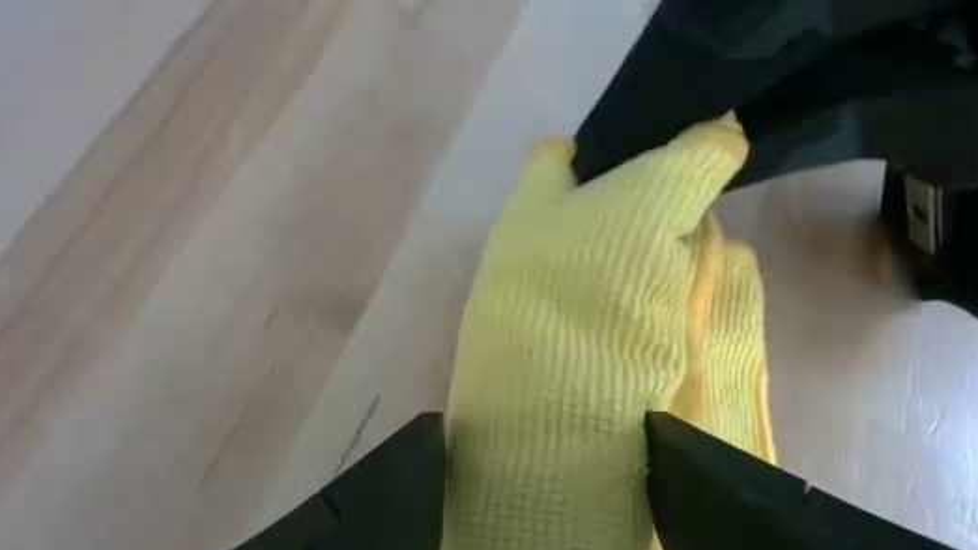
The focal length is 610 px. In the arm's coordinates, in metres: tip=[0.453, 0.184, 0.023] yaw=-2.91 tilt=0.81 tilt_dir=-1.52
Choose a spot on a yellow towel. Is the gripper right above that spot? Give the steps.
Yellow towel: at (612, 328)
Spot straight below the gripper: (557, 439)
Error right in the image ≈ 0.007 m
Error up in the image ≈ 0.017 m
Image right, in the arm's axes = (cos(yaw), sin(yaw)) = (cos(-2.91), sin(-2.91)) = (-0.973, -0.230)
Image up, in the arm's axes = (-sin(yaw), cos(yaw)) = (0.230, -0.973)
Move = error right × image right + error up × image up = 0.007 × (-0.973, -0.230) + 0.017 × (0.230, -0.973) = (-0.003, -0.018) m
Goal = tip + move = (0.453, 0.184) + (-0.003, -0.018) = (0.450, 0.166) m
Length of the move = √((-0.003)² + (-0.018)²) = 0.018 m
Lined up (within 0.02 m)? 0.018 < 0.02, so yes
